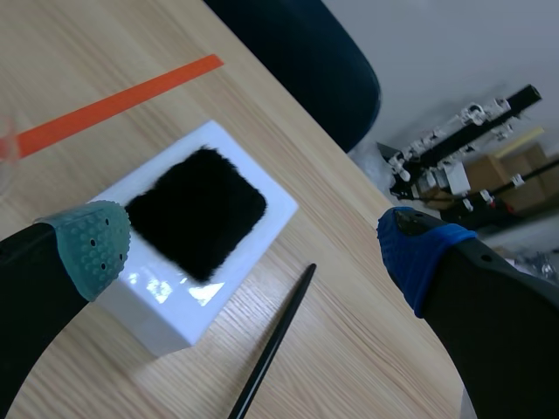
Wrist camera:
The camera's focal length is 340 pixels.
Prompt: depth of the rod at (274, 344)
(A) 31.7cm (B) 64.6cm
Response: A

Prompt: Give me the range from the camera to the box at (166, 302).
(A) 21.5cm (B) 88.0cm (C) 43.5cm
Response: A

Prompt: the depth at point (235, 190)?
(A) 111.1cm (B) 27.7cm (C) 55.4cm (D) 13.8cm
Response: B

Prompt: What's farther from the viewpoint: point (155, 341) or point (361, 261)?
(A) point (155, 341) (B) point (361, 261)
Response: B

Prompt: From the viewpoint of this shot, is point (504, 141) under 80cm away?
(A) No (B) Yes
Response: A

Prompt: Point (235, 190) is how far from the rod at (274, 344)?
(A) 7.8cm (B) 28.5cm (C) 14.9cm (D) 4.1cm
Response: C

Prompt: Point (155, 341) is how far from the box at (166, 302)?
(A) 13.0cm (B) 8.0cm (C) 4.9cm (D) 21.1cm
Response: C

